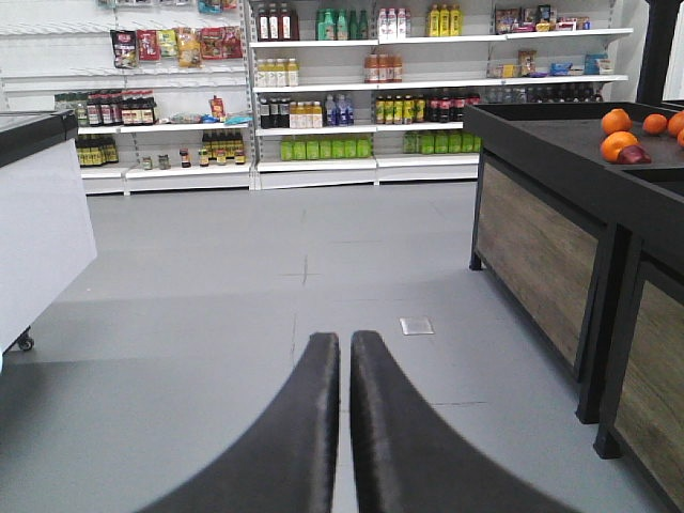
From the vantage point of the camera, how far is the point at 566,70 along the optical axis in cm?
397.6

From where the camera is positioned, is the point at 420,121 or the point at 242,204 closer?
the point at 242,204

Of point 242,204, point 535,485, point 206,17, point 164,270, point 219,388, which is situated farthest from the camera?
point 206,17

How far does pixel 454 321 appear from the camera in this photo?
202.9 centimetres

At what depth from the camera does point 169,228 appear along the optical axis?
3.16m

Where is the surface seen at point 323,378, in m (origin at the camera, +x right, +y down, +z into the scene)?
(-0.003, 0.025, 0.093)

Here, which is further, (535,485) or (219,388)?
(219,388)

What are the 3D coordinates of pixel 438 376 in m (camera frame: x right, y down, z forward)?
(0.322, 0.445, 1.702)

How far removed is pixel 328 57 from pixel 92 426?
315.9cm

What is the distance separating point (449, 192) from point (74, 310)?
2.47 m

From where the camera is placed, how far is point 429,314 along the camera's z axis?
6.853ft

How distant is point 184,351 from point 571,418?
1276mm

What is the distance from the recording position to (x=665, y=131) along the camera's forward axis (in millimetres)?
1717

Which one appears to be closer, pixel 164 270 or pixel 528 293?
pixel 528 293

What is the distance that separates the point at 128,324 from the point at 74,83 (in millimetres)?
2638

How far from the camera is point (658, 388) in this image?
111.4 centimetres

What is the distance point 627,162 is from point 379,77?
279.1 centimetres

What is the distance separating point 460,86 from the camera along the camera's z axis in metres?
3.88

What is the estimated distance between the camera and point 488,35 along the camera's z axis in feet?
12.97

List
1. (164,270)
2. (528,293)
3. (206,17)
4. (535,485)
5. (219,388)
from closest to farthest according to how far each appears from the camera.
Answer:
(535,485), (219,388), (528,293), (164,270), (206,17)

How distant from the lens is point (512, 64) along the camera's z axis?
4.02 meters

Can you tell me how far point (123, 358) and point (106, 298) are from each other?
21.10 inches

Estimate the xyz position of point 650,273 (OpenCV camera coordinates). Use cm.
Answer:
(66.3, 7.3, 112.9)
